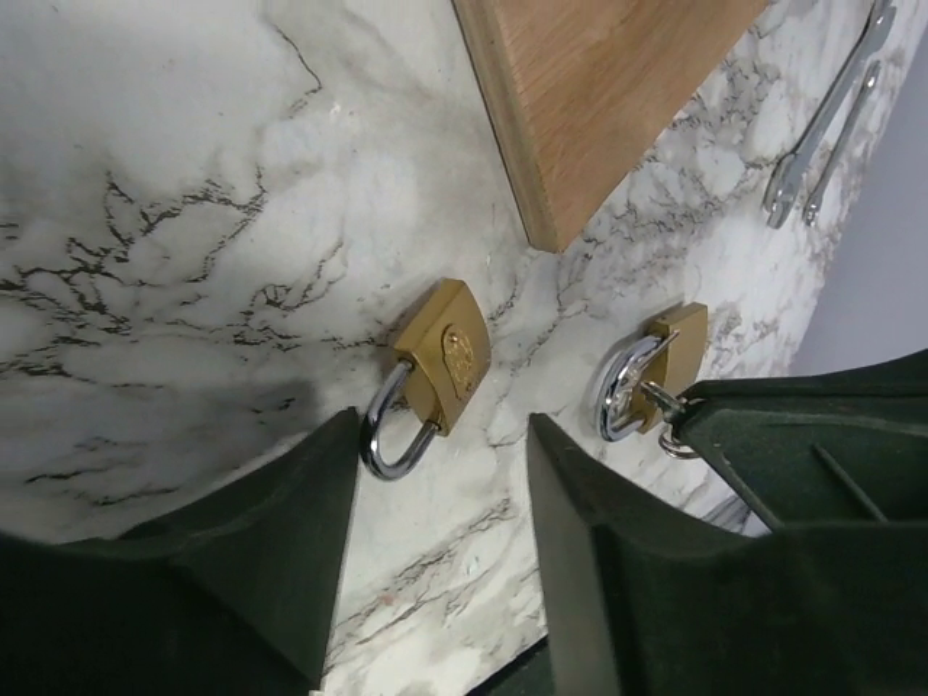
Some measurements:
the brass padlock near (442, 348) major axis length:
5.7 cm
